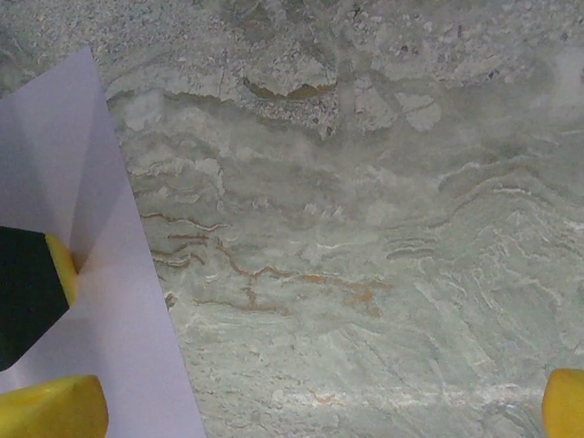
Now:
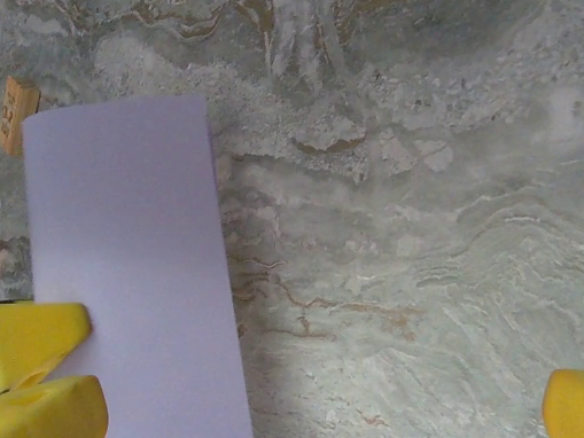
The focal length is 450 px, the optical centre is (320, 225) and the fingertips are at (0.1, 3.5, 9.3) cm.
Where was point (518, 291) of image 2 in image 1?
[499, 268]
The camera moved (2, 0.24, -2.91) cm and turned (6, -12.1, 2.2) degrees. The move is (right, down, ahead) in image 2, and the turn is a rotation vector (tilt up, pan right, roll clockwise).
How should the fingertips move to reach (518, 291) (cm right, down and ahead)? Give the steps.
In image 1: (499, 268)
Lens distortion: small
Without the rotation = (499, 268) rotated by (-6, 12.1, -2.2) degrees = (628, 315)
Parallax in x = 628 − 518 = 110 px
Pixels from centre = 628 − 320 = 308 px
Depth = (focal length × move right − pixels from centre × move ahead) / parallax = (450 × 2 − 308 × (-2.91)) / 110 = (900 − (-896.28)) / 110 = 1796.28 / 110 = 16.3 cm
Right of the camera = (x − centre x) × depth / focal length = (518 − 320) × 16.3 / 450 = 7.2 cm
Down from the camera = (y − centre y) × depth / focal length = (291 − 225) × 16.3 / 450 = 2.4 cm
From the fingertips = (right, down, depth) − fingertips = (7.2, 2.4, 16.3) − (0.1, 3.5, 9.3) = (7.1, -1.1, 7.0) cm
Between the fingers? no
